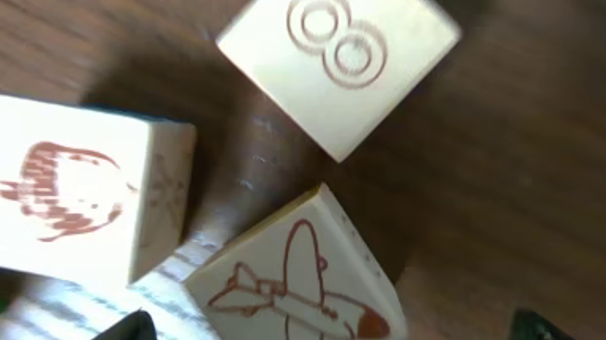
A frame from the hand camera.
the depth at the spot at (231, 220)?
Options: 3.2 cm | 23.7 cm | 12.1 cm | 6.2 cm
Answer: 12.1 cm
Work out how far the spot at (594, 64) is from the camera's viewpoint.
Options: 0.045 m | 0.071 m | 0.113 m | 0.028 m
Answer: 0.113 m
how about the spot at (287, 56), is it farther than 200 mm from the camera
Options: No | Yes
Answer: No
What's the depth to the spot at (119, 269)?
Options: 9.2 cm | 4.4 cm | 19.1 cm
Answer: 9.2 cm
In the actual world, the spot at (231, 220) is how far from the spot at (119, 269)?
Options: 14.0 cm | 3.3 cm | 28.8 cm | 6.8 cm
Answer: 3.3 cm
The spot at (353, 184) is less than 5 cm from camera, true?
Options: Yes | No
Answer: No
